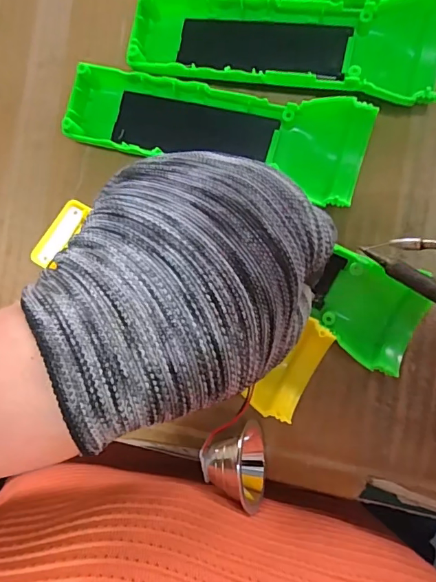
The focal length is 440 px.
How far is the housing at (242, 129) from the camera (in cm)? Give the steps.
Edges: (73, 81), (363, 159)
Physical size ≈ 16.4 cm
Size in pixels = √((363 - 73)² + (159 - 81)²) = 300 px
Distance = focal length · physical size / size in pixels = 440 · 16.4 / 300 = 24.1 cm
